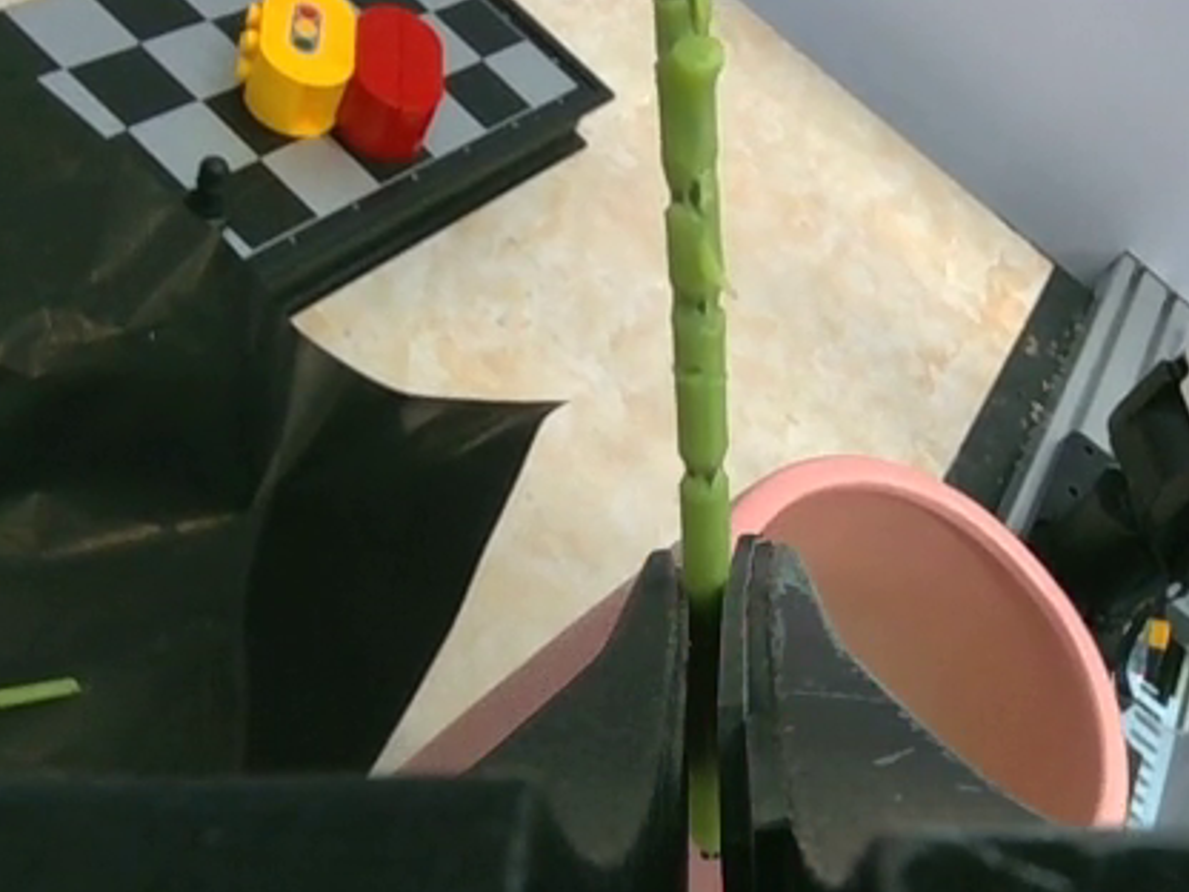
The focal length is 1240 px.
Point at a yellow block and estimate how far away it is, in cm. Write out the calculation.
Location: (301, 21)
Endpoints: (241, 48), (351, 66)
Span in pixels = √((351 - 241)² + (66 - 48)²) = 111 px
Actual span ≈ 4.3 cm
Depth = focal length · actual span / span in pixels = 1240 · 4.3 / 111 = 48.0 cm
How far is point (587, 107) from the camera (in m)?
0.63
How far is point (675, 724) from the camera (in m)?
0.10
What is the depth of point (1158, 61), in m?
0.79
